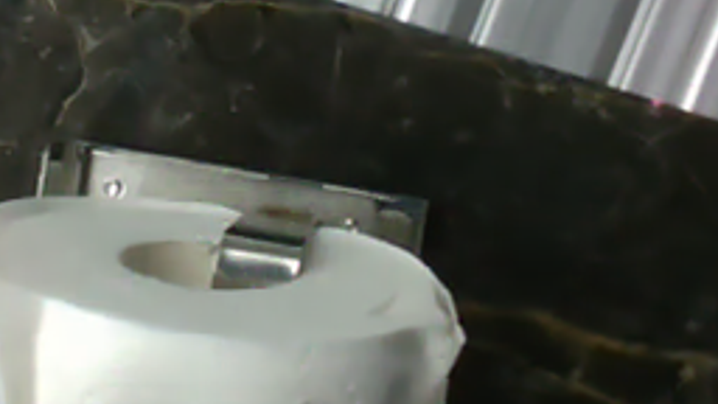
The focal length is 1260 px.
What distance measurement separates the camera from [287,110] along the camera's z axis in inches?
13.35

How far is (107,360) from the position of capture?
17.0 cm

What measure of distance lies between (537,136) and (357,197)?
2.04 inches

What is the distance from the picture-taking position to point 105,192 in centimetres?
32.9

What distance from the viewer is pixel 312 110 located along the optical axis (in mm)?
340

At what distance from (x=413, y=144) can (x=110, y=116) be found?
8.2 cm

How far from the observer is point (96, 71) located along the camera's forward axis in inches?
13.11

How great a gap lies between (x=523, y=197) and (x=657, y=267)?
4.0 centimetres

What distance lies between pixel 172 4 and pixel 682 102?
0.139 m

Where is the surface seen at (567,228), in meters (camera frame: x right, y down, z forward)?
(0.055, 0.007, 0.350)

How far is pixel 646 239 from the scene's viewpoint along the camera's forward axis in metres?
0.352

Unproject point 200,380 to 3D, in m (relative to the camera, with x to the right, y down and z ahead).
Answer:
(-0.021, 0.024, 0.169)

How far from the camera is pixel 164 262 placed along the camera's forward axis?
220mm

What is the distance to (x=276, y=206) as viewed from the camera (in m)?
0.332

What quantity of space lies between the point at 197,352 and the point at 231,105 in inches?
6.89

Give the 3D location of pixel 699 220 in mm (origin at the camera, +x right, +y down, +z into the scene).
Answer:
(90, 4, 353)

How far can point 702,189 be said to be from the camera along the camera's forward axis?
1.156 feet
